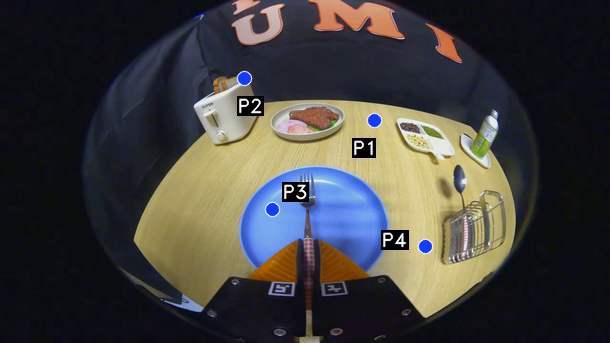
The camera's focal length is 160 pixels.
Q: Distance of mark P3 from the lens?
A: Approx. 23.0 centimeters.
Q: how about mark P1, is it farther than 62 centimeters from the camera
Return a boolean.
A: False
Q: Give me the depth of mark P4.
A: Approx. 16.0 centimeters.
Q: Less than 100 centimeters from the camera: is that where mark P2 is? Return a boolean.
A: True
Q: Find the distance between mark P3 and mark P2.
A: Approx. 79.5 centimeters.
